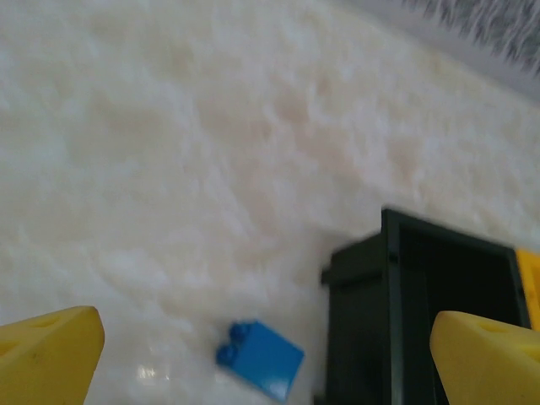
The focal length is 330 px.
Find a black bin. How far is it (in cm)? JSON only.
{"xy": [418, 269], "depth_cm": 29.0}
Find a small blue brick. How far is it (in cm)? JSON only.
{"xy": [257, 354], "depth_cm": 19.6}
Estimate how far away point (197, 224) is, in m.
0.243
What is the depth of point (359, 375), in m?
0.203
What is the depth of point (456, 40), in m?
0.445
